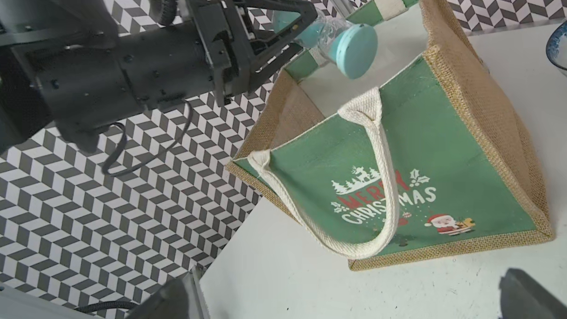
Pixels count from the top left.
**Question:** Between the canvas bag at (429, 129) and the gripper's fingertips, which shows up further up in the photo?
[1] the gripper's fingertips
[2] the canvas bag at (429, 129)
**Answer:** [2] the canvas bag at (429, 129)

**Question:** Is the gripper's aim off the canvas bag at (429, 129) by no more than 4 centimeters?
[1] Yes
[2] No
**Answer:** [2] No

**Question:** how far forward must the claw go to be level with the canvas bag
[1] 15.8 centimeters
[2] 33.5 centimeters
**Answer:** [1] 15.8 centimeters

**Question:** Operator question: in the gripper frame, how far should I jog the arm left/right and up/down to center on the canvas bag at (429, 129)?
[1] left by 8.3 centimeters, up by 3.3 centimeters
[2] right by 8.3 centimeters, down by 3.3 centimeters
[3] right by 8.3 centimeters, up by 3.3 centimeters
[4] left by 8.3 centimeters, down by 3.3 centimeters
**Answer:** [2] right by 8.3 centimeters, down by 3.3 centimeters

